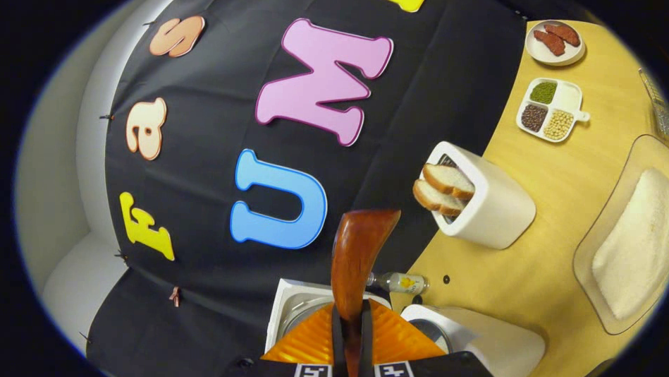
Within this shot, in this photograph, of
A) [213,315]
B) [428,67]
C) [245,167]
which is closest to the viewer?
[428,67]

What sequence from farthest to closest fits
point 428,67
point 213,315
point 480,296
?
point 213,315 → point 428,67 → point 480,296

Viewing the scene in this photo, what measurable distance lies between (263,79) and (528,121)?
650 millimetres

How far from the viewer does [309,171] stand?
0.621m

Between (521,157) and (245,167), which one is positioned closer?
(521,157)

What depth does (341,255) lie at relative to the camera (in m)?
0.103

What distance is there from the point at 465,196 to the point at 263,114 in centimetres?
52.6

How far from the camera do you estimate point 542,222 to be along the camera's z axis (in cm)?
26.7

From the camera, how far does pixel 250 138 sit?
58.9 cm

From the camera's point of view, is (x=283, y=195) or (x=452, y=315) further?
(x=283, y=195)

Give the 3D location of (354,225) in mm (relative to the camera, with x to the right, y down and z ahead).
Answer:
(9, 19, 101)

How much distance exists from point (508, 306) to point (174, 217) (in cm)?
100.5

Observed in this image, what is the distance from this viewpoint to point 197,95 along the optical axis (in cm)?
53.4

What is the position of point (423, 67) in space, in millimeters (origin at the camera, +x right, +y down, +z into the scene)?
(225, -366, 481)

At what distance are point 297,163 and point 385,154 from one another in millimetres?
240

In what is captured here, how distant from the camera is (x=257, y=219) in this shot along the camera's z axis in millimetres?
677

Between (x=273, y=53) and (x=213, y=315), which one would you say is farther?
(x=213, y=315)

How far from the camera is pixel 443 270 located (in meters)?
0.521

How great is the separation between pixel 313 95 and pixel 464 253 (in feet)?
1.917

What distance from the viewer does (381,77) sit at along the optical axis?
0.505m

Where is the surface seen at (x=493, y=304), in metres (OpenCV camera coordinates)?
(0.311, 0.256, 0.307)

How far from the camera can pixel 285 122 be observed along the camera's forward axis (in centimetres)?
57.1

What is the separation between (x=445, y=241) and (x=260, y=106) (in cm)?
65.6
